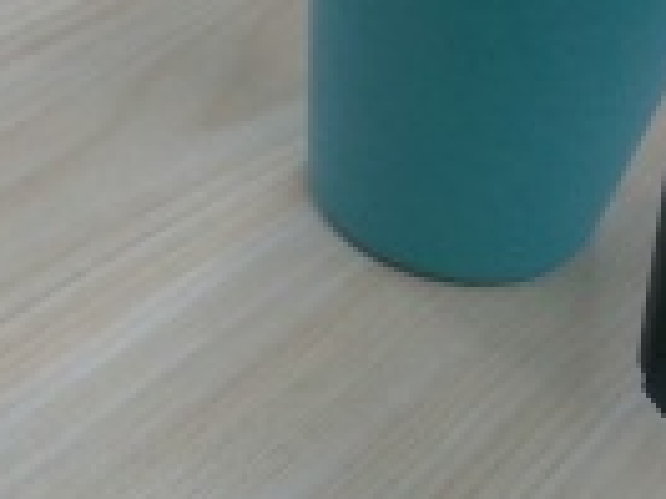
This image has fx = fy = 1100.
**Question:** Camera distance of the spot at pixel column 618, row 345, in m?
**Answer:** 0.211 m

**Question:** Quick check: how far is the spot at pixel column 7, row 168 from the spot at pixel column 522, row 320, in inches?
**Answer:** 4.2 in

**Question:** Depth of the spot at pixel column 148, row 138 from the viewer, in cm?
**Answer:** 23.6 cm

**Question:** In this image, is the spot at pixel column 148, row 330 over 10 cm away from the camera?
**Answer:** yes

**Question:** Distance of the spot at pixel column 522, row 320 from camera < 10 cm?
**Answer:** no

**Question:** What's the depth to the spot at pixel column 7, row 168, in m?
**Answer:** 0.221 m

